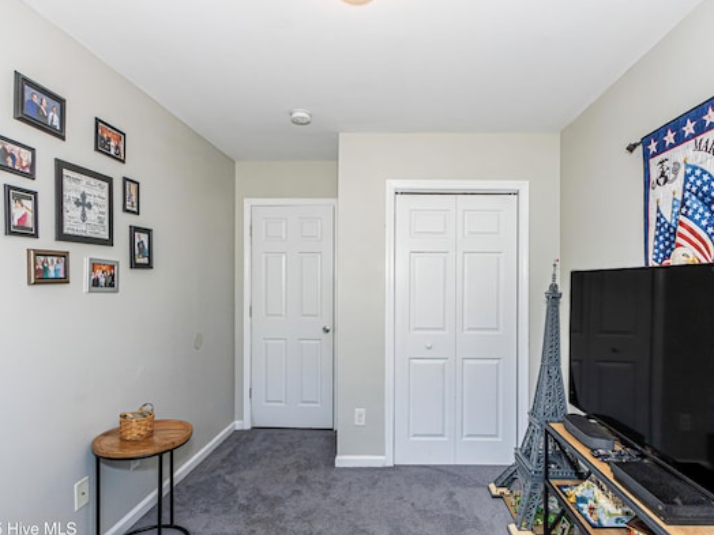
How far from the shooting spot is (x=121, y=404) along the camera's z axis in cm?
233

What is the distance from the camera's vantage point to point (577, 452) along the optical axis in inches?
68.0

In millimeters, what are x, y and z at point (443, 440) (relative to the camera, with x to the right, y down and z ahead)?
(651, 1288, 3116)

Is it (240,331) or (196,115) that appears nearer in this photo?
(196,115)

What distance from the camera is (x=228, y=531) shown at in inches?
93.0

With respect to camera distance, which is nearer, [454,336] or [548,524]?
[548,524]

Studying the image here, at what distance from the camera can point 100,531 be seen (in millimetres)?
2138

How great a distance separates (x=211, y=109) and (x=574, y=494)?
2.88 m

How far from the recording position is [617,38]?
176 cm

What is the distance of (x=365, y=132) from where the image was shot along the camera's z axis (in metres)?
3.06

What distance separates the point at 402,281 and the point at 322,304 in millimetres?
1024

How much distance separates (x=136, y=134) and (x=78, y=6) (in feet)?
2.59

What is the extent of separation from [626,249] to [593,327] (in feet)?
1.58

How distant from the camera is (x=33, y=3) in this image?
173 centimetres

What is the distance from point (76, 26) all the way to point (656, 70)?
99.4 inches

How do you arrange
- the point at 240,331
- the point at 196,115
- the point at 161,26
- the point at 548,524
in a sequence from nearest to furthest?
the point at 161,26
the point at 548,524
the point at 196,115
the point at 240,331

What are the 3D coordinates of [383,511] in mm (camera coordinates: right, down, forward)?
(164, 1444, 2508)

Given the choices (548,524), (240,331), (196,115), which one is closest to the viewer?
(548,524)

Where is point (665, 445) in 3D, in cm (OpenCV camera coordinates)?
(107, 62, 139)

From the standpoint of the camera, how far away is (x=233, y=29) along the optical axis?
1816mm

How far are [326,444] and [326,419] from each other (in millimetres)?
349

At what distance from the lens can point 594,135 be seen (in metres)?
2.40
